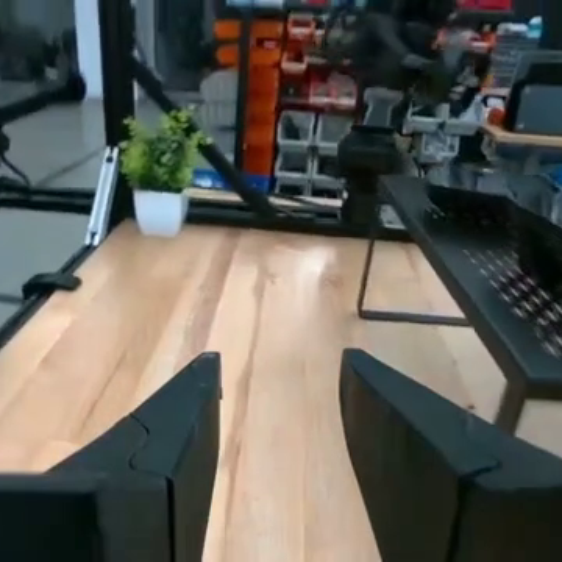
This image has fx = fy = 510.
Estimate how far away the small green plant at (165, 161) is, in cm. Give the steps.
Real span ≈ 10.5 cm
Endpoints: (165, 114), (165, 191)
Span in the image = 191 - 114 = 77 px
Distance = focal length · real span / span in the image = 510 · 10.5 / 77 = 69.5 cm
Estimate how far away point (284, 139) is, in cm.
229.9
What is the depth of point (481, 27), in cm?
194.9
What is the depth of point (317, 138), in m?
2.263
